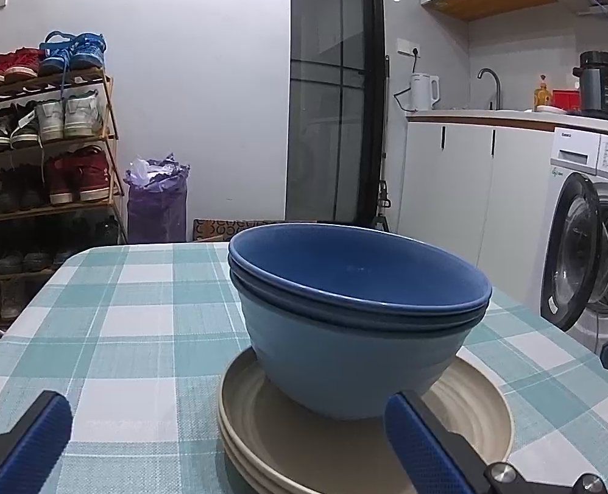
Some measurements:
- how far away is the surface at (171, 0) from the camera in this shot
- 1134 millimeters
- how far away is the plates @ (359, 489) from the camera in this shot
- 171 millimeters
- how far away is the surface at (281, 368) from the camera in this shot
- 197 millimeters
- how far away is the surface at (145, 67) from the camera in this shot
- 1179 millimeters
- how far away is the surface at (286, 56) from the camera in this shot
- 1334 millimeters
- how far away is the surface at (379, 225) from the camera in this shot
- 2315 millimeters
